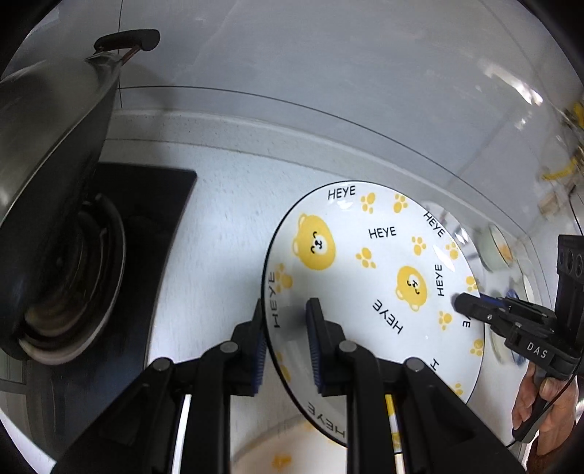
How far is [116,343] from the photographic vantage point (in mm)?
142

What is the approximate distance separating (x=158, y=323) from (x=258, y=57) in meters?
0.320

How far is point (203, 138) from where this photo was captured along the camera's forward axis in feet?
0.954

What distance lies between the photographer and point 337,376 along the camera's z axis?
0.070m

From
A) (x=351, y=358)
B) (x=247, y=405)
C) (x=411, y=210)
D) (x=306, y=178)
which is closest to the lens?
(x=351, y=358)

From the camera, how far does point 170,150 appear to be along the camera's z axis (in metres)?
0.286

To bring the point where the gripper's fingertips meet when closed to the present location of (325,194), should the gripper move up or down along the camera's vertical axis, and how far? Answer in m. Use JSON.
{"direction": "up", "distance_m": 0.076}

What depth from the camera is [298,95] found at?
0.250 meters

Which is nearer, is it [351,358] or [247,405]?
[351,358]

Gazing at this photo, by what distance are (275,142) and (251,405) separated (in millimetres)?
330

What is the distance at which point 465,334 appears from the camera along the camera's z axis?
170 millimetres

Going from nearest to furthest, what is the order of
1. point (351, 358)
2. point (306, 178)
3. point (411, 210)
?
1. point (351, 358)
2. point (411, 210)
3. point (306, 178)

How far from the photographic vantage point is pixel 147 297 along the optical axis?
175 mm

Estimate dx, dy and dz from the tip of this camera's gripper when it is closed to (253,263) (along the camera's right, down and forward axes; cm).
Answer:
(-3.8, -1.4, 10.6)

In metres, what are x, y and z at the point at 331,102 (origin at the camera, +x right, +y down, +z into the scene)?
(0.057, -0.193, 0.256)

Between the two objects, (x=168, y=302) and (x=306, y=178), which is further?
(x=306, y=178)

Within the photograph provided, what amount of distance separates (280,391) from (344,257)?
140 mm

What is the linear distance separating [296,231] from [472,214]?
1.619 ft

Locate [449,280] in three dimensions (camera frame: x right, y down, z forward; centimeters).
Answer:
(18.5, 4.3, 20.6)

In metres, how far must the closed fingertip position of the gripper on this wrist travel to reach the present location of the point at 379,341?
0.096

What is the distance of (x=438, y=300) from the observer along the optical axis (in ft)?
0.657

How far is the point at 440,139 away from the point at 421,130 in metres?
0.045

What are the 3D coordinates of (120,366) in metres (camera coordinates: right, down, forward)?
(-0.152, 0.111, 0.134)

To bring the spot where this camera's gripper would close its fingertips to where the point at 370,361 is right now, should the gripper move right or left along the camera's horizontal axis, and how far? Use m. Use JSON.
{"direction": "right", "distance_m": 0.030}

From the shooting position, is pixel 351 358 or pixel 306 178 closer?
pixel 351 358

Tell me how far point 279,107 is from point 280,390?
339mm

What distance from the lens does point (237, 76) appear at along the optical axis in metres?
0.224
